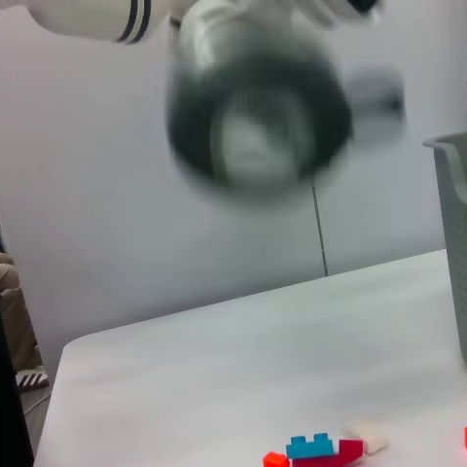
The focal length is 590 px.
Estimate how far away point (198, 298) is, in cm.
81.1
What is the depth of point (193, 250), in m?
0.796
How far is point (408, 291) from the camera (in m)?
0.704
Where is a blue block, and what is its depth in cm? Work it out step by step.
Location: (319, 448)
Endpoints: (286, 448), (332, 443)
Size in pixels = √((332 − 286)² + (448 − 443)²) = 46 px
Actual size ≈ 3.2 cm
Distance from the camera = focal length × actual size ÷ size in pixels = 590 × 3.2 ÷ 46 = 41.0 cm
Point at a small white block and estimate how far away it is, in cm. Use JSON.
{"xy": [365, 432], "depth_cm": 44.4}
